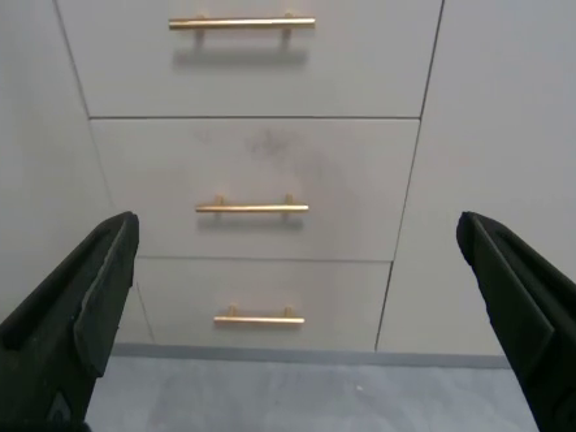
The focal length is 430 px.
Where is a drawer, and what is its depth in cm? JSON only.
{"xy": [342, 69], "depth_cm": 46.9}
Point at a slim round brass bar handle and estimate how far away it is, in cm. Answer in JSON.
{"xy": [243, 319], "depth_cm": 73.8}
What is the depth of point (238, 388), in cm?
76.2
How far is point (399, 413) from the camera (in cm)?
71.7
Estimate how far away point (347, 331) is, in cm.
76.7
